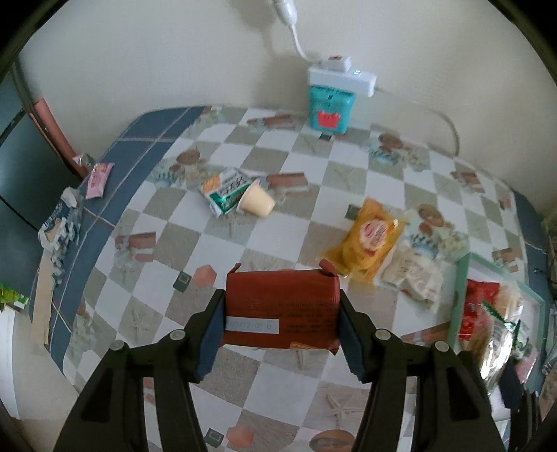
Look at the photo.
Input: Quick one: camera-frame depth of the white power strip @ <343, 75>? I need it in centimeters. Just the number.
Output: 25.6
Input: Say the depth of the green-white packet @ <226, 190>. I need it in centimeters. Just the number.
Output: 27.5
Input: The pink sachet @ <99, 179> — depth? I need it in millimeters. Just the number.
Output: 329
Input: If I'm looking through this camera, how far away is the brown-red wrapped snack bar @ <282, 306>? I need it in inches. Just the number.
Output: 3.8
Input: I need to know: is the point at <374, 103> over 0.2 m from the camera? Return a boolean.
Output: True
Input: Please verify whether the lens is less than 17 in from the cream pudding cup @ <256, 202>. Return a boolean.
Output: True
